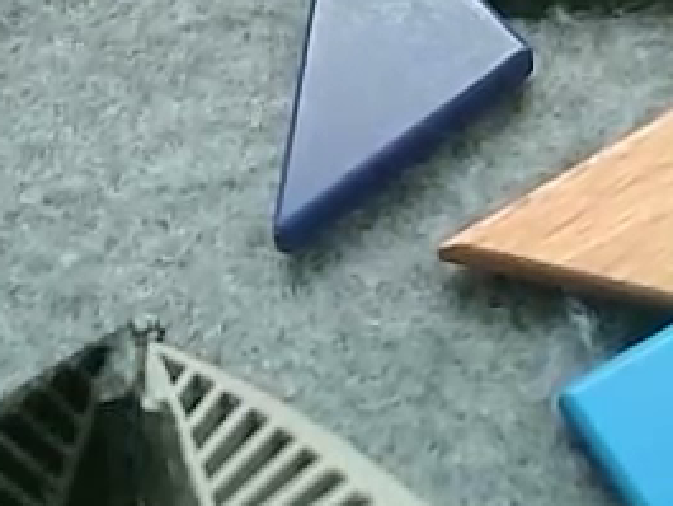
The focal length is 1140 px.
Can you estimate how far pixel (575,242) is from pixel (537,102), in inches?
~1 in.
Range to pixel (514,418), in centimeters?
~16 cm.
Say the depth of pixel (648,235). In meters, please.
~0.16 m.
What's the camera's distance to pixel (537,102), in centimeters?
~17 cm.
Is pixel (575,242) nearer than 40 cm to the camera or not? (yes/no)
Yes.
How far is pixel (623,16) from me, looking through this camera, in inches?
~7 in.
